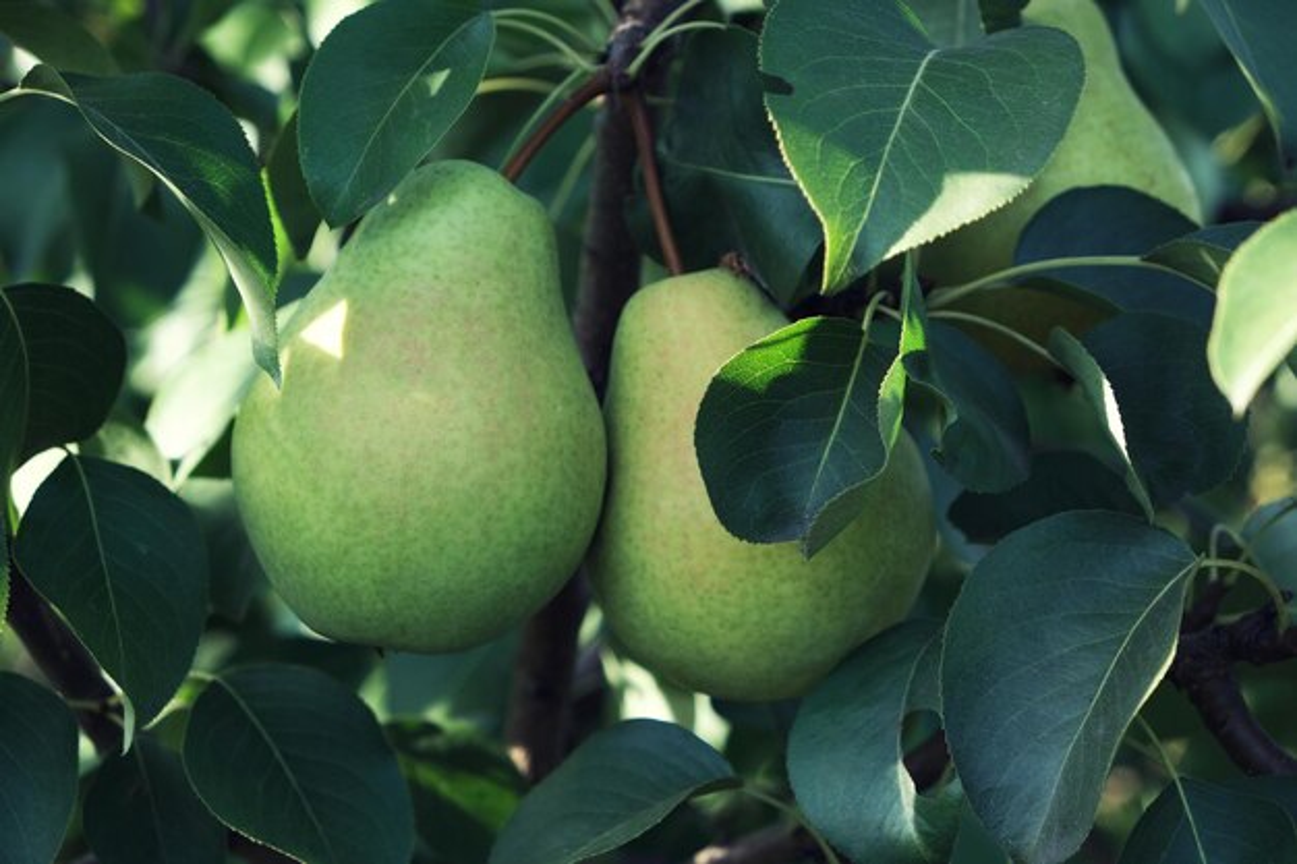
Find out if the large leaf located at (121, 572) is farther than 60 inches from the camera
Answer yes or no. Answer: No.
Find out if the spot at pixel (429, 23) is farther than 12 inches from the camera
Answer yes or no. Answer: Yes.
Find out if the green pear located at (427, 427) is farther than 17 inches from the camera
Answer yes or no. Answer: Yes.
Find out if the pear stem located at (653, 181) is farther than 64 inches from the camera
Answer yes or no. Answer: No.
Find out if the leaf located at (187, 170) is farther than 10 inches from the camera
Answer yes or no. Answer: Yes.
